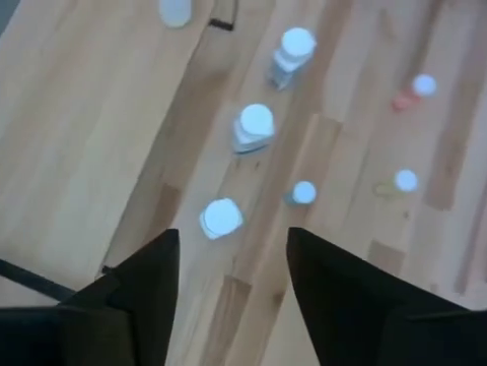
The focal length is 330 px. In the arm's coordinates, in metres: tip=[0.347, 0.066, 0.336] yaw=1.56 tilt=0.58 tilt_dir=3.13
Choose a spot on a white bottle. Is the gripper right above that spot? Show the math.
White bottle: pixel (221, 217)
Spot straight below the gripper: (211, 258)
Error right in the picture ≈ 0.011 m
Error up in the picture ≈ 0.044 m
Picture right, in the arm's axes = (cos(yaw), sin(yaw)) = (cos(1.56), sin(1.56)) = (0.011, 1.000)
Picture up, in the arm's axes = (-sin(yaw), cos(yaw)) = (-1.000, 0.011)
Move = error right * picture right + error up * picture up = 0.011 * (0.011, 1.000) + 0.044 * (-1.000, 0.011) = (-0.044, 0.011) m
Target = tip + move = (0.347, 0.066) + (-0.044, 0.011) = (0.303, 0.077) m
Distance to move = sqrt((-0.044)^2 + 0.011^2) = 0.045 m
Lined up (within 0.02 m)? 0.045 >= 0.02, so no
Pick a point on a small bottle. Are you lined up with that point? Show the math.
Small bottle: pixel (291, 56)
Spot straight below the gripper: (211, 258)
Error right in the picture ≈ 0.101 m
Error up in the picture ≈ 0.246 m
Picture right, in the arm's axes = (cos(yaw), sin(yaw)) = (cos(1.56), sin(1.56)) = (0.011, 1.000)
Picture up, in the arm's axes = (-sin(yaw), cos(yaw)) = (-1.000, 0.011)
Move = error right * picture right + error up * picture up = 0.101 * (0.011, 1.000) + 0.246 * (-1.000, 0.011) = (-0.245, 0.104) m
Target = tip + move = (0.347, 0.066) + (-0.245, 0.104) = (0.102, 0.170) m
Distance to move = sqrt((-0.245)^2 + 0.104^2) = 0.266 m
Lined up (within 0.02 m)? 0.266 >= 0.02, so no
